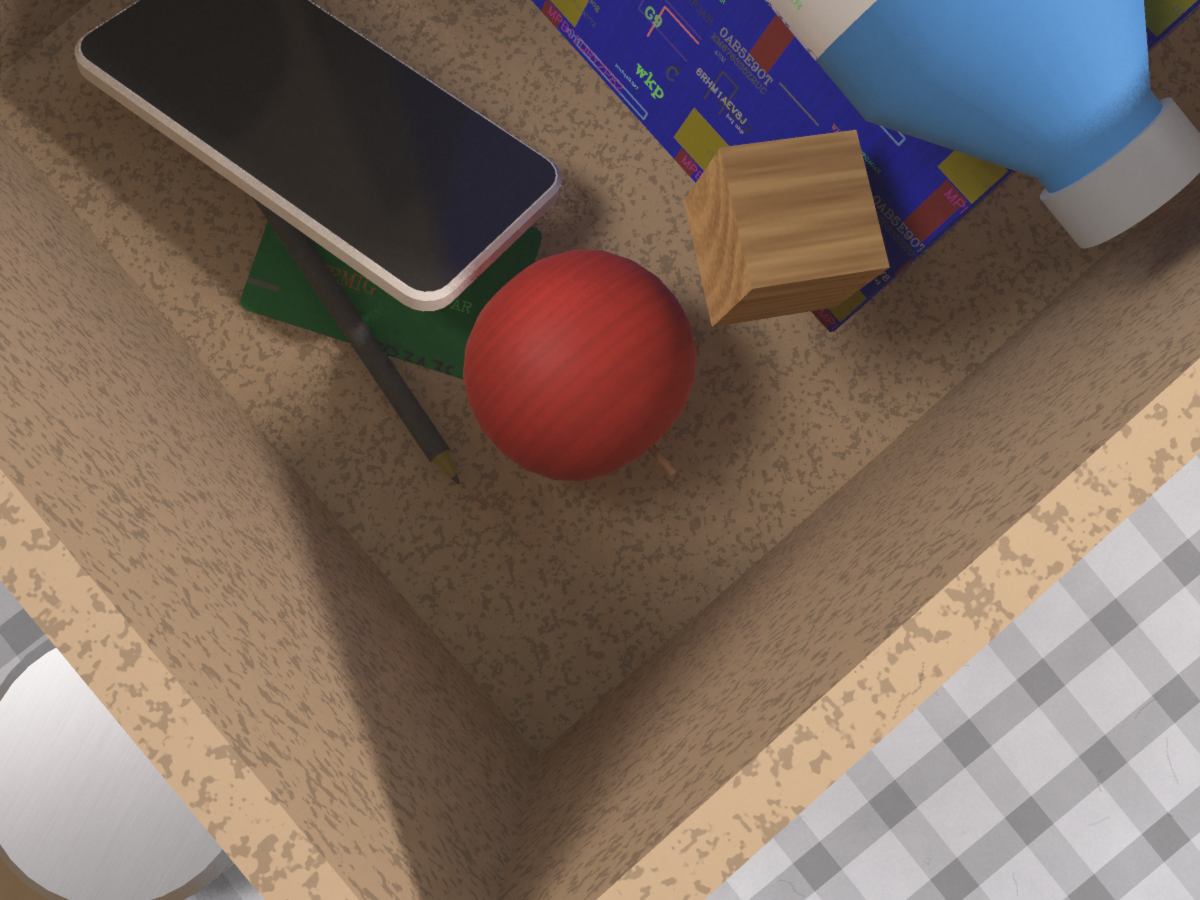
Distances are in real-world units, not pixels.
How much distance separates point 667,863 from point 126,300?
0.847 ft

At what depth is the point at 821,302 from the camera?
322 mm

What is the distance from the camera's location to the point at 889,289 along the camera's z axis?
0.391 meters

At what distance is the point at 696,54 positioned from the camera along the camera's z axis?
1.108 feet

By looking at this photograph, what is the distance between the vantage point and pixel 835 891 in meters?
0.377

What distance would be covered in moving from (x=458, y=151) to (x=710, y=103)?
7.8 cm

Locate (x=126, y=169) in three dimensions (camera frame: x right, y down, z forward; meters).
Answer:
(-0.154, -0.091, 0.393)

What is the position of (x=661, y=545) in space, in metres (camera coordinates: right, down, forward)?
(0.019, 0.030, 0.383)

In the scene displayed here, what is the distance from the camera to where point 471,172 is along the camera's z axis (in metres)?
0.363

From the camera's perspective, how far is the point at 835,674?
6.72 inches

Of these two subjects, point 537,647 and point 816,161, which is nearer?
point 816,161

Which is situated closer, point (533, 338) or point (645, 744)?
point (645, 744)

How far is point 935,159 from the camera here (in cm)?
30.4

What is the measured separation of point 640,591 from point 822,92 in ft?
0.523

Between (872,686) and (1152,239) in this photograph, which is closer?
(872,686)

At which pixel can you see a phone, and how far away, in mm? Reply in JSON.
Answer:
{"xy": [328, 136], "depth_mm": 361}

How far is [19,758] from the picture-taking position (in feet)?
1.134

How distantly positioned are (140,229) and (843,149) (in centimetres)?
22.8
